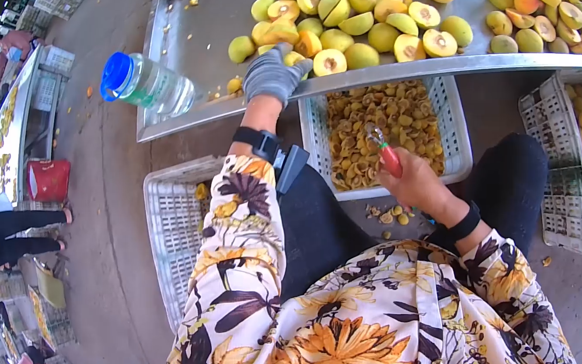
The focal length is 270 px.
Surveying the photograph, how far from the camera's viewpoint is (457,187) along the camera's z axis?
0.51 meters

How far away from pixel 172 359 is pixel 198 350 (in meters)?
0.03

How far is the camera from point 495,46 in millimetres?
335

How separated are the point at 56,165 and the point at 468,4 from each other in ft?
6.65

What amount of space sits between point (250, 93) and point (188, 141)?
0.77m

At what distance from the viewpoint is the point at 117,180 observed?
1170mm

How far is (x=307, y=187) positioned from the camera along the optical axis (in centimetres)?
46.8

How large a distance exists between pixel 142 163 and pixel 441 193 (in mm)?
1210

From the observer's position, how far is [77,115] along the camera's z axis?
134.7cm

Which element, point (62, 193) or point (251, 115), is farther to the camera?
point (62, 193)

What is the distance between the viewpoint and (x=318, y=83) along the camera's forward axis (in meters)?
0.41

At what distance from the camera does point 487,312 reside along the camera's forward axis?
22.6cm

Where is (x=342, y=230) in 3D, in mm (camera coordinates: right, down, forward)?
(93, 87, 475)

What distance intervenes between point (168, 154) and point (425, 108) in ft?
3.27

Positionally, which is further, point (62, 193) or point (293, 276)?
point (62, 193)

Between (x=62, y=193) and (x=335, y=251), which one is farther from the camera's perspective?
(x=62, y=193)

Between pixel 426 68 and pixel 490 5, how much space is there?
0.28 meters

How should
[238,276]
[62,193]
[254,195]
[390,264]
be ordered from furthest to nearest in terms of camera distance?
[62,193] > [390,264] > [254,195] > [238,276]

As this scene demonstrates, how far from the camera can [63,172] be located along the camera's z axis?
49.33 inches

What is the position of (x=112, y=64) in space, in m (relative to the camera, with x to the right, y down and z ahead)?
(-0.307, -0.194, 0.351)

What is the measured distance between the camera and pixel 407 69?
0.36 metres

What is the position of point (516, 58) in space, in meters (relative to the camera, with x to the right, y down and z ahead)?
(0.382, -0.209, 0.300)

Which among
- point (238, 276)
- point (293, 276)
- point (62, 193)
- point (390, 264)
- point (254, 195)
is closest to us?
point (238, 276)
